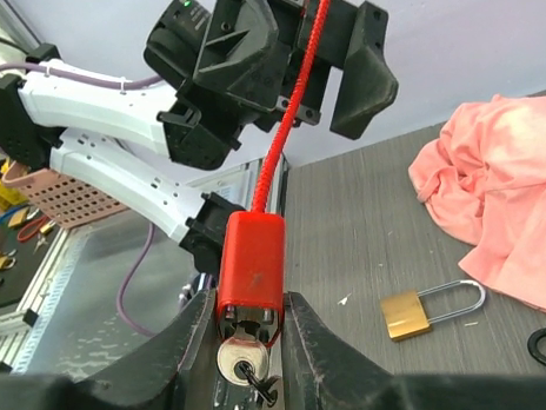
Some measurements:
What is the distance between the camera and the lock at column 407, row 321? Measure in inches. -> approx. 20.6 inches
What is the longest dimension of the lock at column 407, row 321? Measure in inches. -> approx. 4.5 inches
